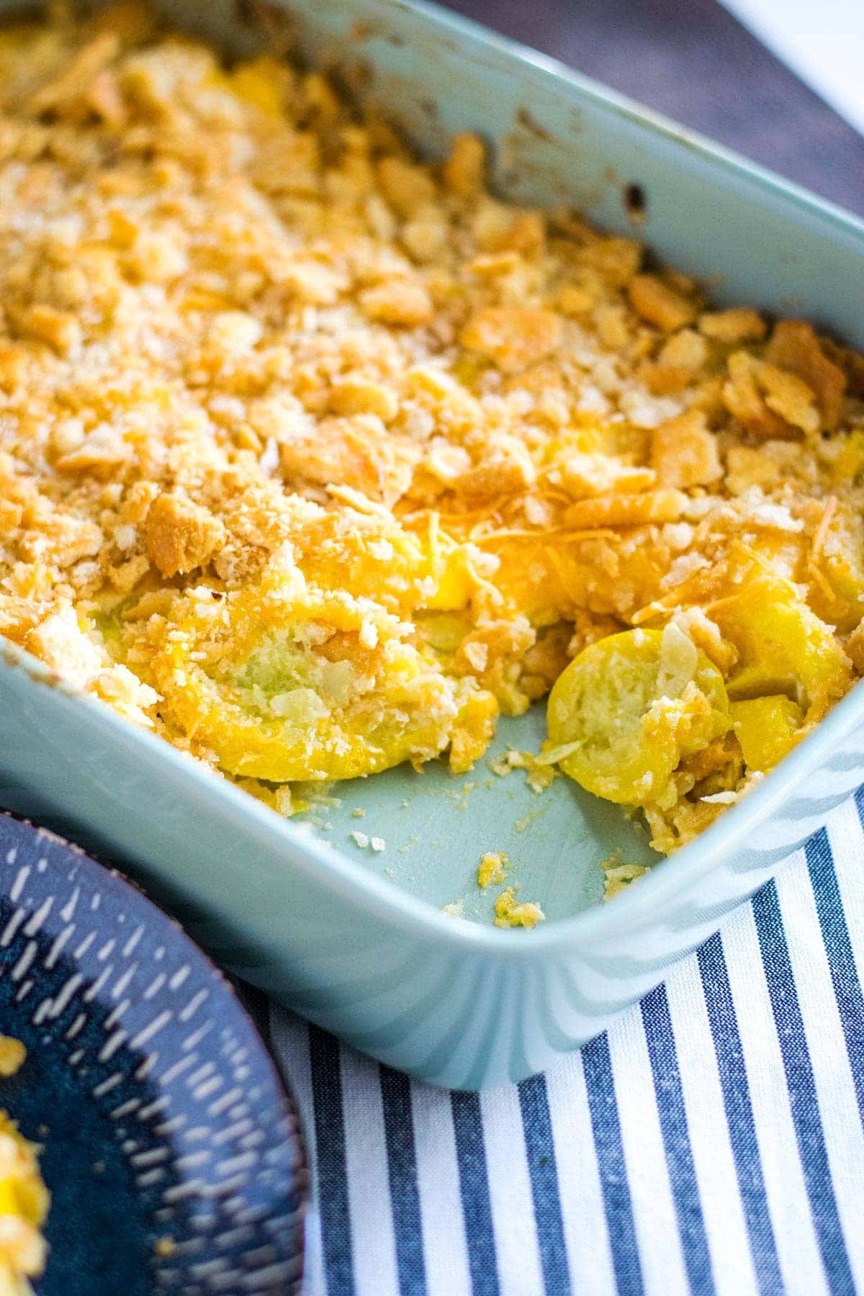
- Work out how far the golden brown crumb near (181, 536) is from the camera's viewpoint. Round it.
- 43 centimeters
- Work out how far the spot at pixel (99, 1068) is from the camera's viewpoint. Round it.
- 38 centimeters
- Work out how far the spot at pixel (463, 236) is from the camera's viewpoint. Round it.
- 50 centimeters
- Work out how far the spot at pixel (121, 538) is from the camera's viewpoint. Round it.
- 43 centimeters
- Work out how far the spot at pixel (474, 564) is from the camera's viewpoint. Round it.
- 44 centimeters
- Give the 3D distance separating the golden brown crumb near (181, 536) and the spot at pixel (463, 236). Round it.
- 12 centimeters
